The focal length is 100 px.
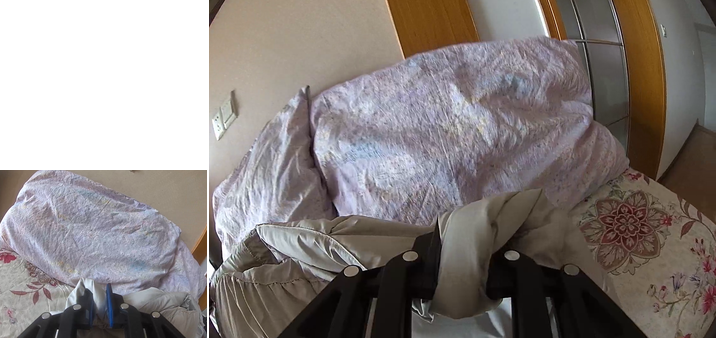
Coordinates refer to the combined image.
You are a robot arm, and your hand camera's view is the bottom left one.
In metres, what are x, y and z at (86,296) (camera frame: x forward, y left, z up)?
(0.095, 0.016, -0.042)

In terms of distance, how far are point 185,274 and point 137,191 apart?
0.40 m

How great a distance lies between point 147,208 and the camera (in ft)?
1.07

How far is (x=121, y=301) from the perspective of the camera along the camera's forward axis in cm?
8.9

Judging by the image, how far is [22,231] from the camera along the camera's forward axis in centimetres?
21.7

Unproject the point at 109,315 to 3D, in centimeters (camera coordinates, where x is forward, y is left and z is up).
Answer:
(7.2, -0.5, -4.9)

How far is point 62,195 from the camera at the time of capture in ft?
0.79

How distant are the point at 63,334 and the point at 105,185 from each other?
1.438 ft

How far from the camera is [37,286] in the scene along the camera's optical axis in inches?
8.36

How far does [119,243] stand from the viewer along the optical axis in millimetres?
285

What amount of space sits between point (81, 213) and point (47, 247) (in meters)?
0.13

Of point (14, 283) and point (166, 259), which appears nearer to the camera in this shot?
point (14, 283)

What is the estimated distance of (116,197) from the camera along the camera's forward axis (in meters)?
0.30

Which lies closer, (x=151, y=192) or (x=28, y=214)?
(x=28, y=214)

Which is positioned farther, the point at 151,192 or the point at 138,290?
the point at 151,192

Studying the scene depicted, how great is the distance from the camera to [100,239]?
27.8 cm

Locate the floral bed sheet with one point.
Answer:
(1, 286)

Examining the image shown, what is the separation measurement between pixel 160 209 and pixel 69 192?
36.2 centimetres

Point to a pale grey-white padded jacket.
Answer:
[159, 302]
